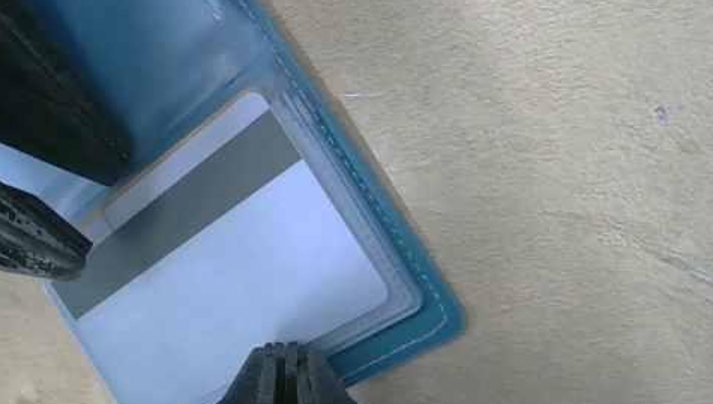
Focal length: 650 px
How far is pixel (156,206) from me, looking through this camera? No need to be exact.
It's roughly 16 centimeters from the lens.
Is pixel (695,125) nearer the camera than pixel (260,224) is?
yes
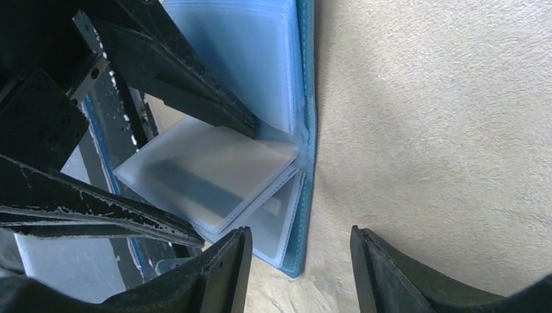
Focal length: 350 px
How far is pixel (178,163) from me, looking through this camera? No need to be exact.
It's roughly 19 centimeters from the lens.
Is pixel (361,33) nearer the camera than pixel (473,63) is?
no
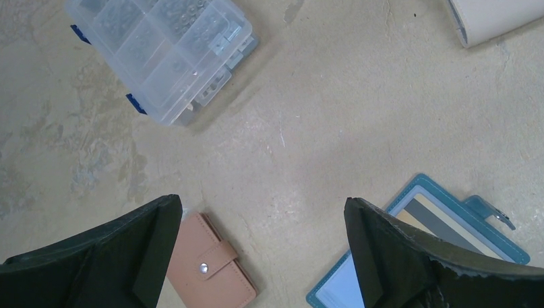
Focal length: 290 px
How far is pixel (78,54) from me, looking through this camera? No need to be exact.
It's roughly 39 centimeters from the lens.
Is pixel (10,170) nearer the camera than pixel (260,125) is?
no
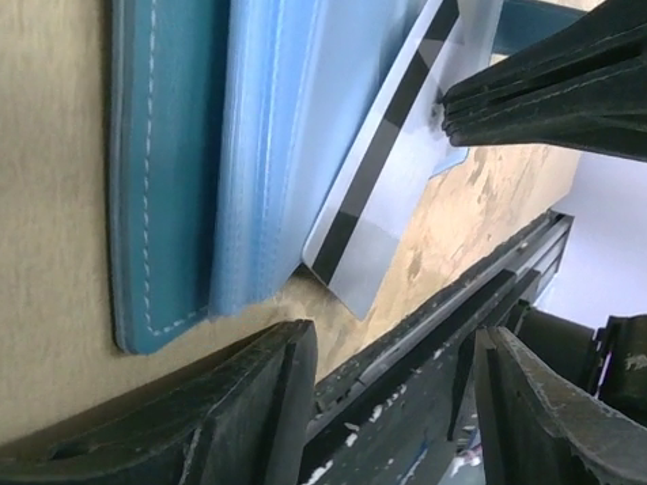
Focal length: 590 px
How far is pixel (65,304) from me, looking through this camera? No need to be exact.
It's roughly 9 centimeters from the lens.
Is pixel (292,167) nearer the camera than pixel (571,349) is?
yes
